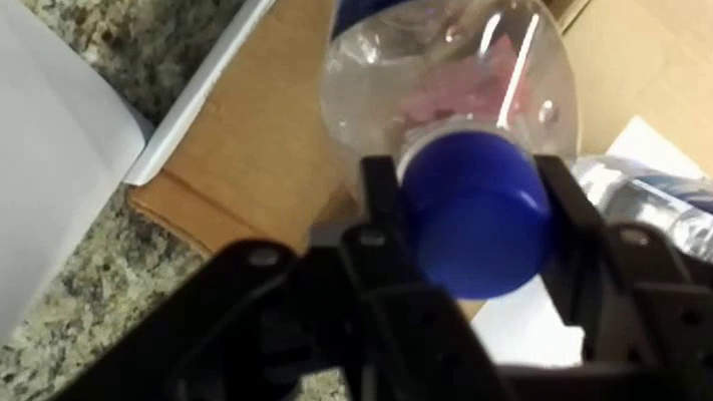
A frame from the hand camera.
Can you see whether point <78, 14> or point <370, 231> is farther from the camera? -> point <78, 14>
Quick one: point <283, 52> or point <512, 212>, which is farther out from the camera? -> point <283, 52>
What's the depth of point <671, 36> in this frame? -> 28.6 centimetres
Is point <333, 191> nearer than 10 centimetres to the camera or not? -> no
